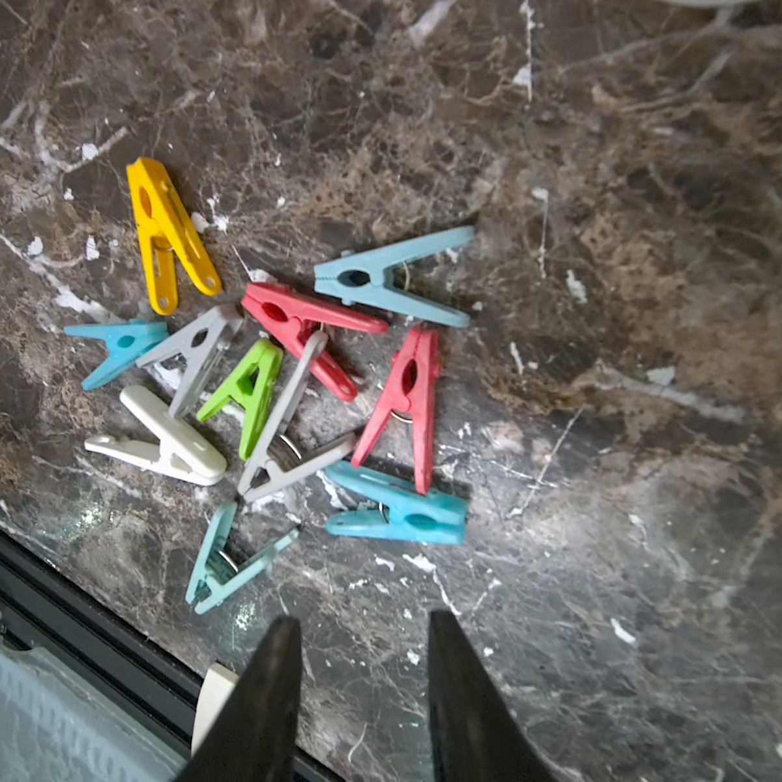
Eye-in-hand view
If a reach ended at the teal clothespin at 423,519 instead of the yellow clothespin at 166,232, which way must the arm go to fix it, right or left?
left
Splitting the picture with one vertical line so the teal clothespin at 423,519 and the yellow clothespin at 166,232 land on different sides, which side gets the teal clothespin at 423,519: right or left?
right
